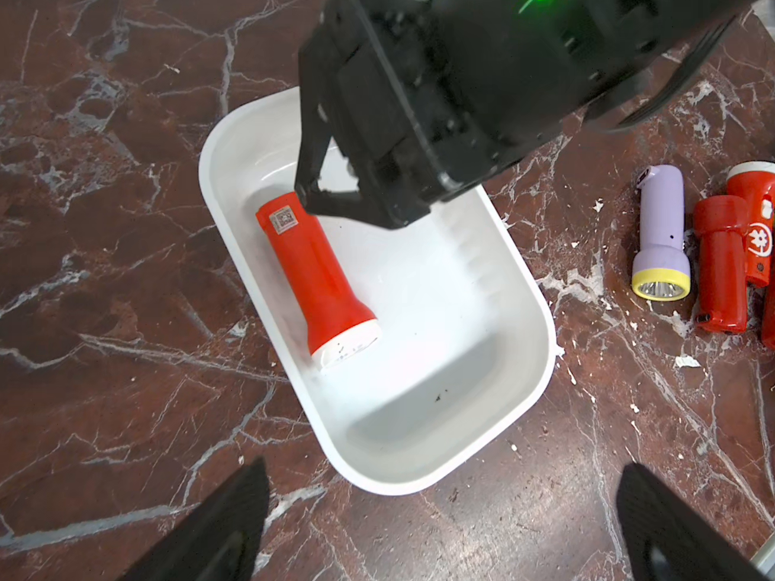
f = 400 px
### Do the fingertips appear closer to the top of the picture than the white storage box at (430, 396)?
no

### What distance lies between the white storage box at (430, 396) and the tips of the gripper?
21.1 cm

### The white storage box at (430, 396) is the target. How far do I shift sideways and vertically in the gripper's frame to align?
0.9 cm to the left / 13.5 cm down

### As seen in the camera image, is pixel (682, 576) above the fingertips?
no

